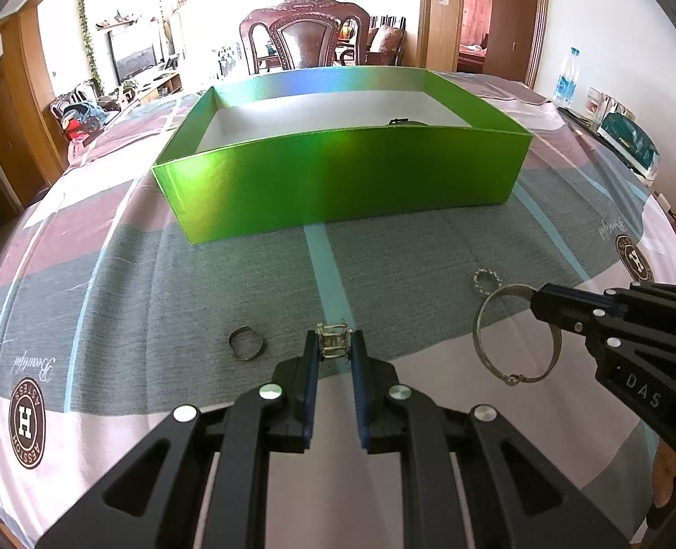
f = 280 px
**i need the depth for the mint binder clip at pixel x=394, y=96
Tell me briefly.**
I don't see a mint binder clip.

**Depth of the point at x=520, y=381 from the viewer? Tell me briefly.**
Estimated at 127 mm.

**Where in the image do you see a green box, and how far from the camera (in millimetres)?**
x=342, y=197, 184 mm

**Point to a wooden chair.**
x=305, y=38

